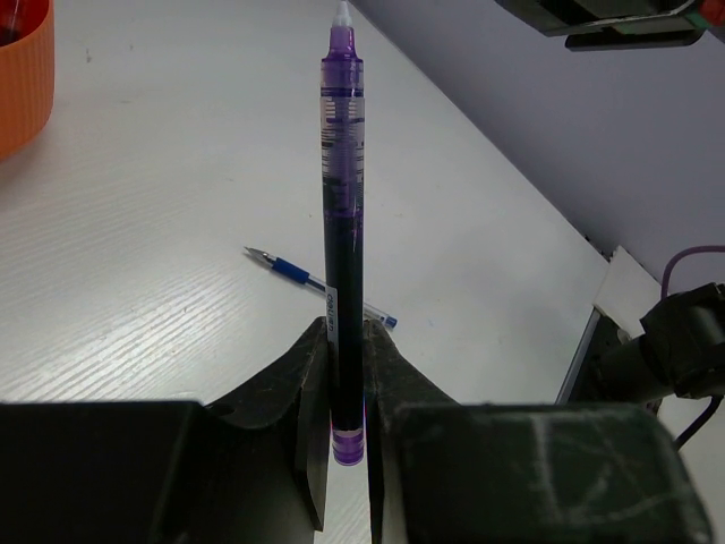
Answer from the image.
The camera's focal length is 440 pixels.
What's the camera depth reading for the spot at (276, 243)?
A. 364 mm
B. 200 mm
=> A
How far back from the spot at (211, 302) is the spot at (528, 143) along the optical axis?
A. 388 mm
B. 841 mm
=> A
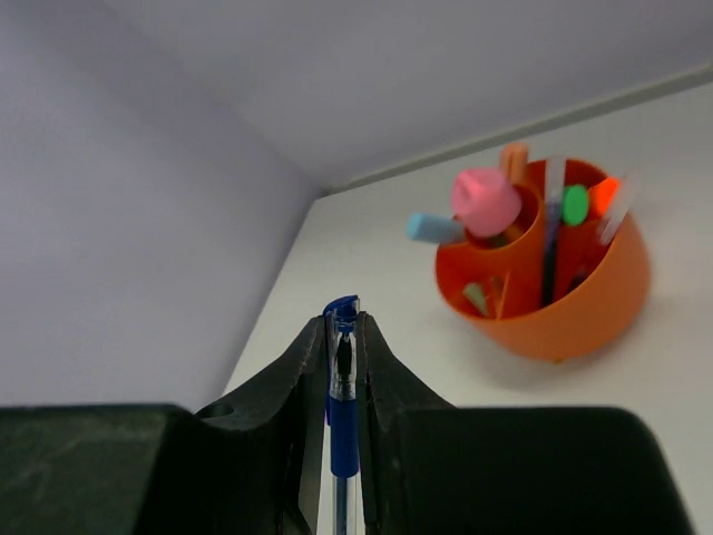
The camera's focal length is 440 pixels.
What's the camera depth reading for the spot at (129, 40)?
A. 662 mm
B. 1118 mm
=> A
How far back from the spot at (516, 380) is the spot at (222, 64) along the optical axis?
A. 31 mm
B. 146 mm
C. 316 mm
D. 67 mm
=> C
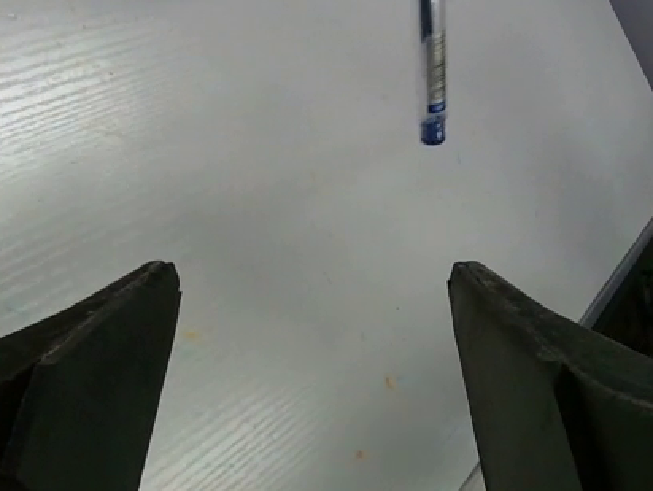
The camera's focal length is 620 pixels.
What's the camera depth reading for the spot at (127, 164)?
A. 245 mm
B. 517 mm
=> A
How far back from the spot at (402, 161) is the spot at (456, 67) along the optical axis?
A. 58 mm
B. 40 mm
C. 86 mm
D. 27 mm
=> A
